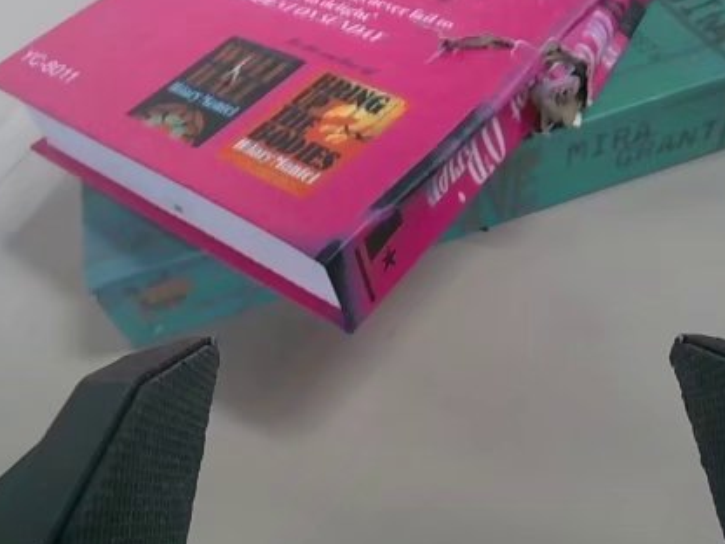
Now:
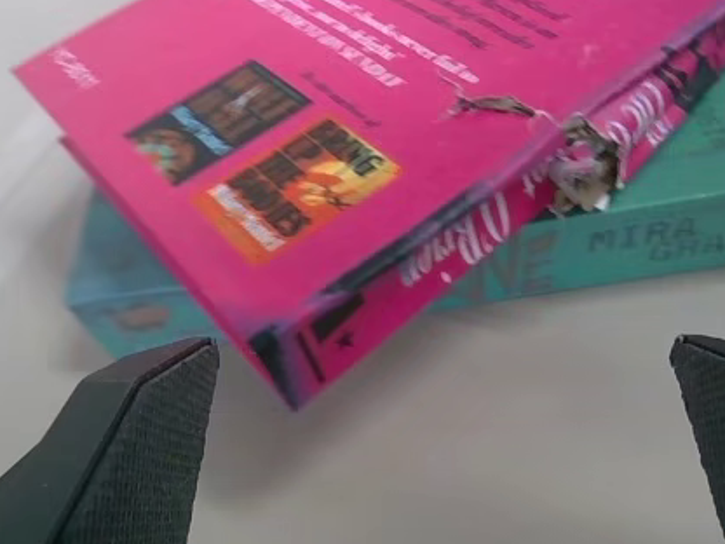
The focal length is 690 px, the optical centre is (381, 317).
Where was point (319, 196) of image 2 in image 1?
moved
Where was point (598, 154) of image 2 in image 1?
moved
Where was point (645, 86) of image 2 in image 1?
moved
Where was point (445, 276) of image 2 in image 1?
moved
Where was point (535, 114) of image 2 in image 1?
moved
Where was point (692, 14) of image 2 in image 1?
moved
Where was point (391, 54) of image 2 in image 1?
moved
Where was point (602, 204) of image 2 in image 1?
moved
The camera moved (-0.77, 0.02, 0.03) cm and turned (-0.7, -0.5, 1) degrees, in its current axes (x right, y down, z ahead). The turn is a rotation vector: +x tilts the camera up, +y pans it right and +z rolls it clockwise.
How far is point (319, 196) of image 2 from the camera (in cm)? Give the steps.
Match in image 1: it moved, so can't triangulate
Depth by eye ≈ 15.4 cm
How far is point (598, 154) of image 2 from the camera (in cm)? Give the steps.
Match in image 1: it moved, so can't triangulate
Depth by eye ≈ 16.3 cm
